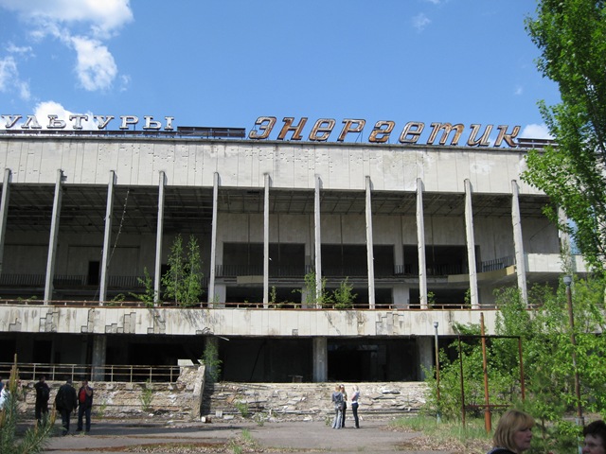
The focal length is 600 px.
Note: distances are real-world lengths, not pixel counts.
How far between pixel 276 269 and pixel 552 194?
34.6 meters

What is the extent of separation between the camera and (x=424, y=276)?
39.6 meters

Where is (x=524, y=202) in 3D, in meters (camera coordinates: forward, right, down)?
(43.72, 16.23, -1.77)

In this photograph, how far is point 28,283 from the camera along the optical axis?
158 ft

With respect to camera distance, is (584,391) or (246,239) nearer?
(584,391)

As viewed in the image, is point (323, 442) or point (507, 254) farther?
point (507, 254)

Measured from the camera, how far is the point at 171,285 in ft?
125

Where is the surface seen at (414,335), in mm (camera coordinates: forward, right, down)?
(36875, 6888, 6712)

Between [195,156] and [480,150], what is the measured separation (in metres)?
19.5

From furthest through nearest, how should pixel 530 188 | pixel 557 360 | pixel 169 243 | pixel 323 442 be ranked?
pixel 169 243 > pixel 530 188 > pixel 323 442 > pixel 557 360

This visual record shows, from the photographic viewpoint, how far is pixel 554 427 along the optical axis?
12594 millimetres

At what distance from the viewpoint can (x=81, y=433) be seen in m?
18.0

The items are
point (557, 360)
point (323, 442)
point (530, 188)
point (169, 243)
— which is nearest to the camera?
point (557, 360)

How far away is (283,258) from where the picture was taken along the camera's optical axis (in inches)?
1932

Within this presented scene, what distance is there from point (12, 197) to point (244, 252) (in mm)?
17363

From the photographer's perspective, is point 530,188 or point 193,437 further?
point 530,188

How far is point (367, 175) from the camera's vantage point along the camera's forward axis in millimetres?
40312

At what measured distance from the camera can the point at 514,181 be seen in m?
40.8

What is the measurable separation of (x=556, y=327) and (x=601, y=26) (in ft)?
43.1

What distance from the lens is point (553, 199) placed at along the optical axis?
1439cm

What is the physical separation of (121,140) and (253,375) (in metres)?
19.7

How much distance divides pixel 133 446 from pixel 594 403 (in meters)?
10.8

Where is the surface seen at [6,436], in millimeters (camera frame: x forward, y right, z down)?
(5789, -2885, 2039)
